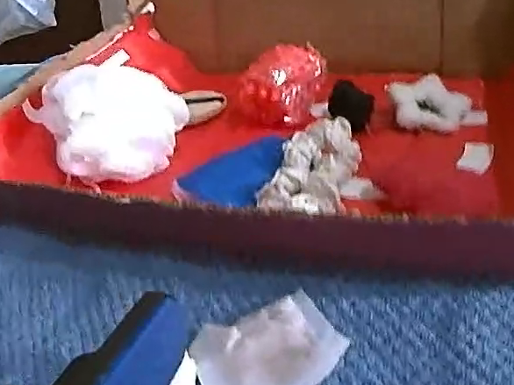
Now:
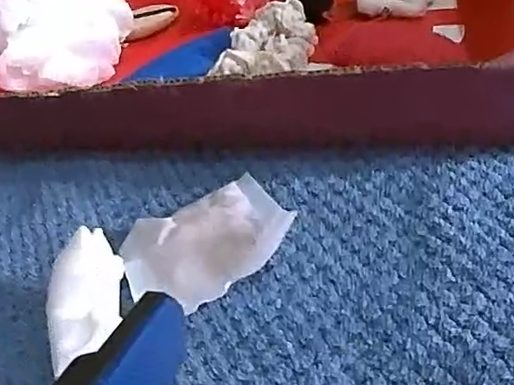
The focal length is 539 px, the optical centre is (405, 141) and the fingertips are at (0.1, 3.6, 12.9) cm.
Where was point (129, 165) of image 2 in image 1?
[189, 264]
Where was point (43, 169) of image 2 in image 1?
[106, 257]
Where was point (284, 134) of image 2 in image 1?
[332, 255]
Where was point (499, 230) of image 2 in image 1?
[513, 358]
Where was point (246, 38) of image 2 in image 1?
[298, 153]
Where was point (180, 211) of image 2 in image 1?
[242, 321]
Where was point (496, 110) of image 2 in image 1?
out of view
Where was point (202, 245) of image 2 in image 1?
[265, 356]
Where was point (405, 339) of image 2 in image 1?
out of view
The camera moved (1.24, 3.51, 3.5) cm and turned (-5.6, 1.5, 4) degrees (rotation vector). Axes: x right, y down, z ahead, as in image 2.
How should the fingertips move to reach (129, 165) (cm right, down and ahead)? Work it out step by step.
Match in image 1: (189, 264)
Lens distortion: too large to triangulate
Depth ≈ 21.7 cm
Right of the camera ≈ -12.3 cm
Down from the camera ≈ 1.0 cm
Offset = (right, down, depth) − fingertips = (-12.3, 1.0, 21.7) − (0.1, 3.6, 12.9) = (-12.4, -2.6, 8.8) cm
Between the fingers? no
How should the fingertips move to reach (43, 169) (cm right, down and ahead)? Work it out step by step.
Match in image 1: (106, 257)
Lens distortion: too large to triangulate
Depth ≈ 21.8 cm
Right of the camera ≈ -17.5 cm
Down from the camera ≈ 1.3 cm
Offset = (right, down, depth) − fingertips = (-17.5, 1.3, 21.8) − (0.1, 3.6, 12.9) = (-17.6, -2.3, 8.9) cm
Between the fingers? no
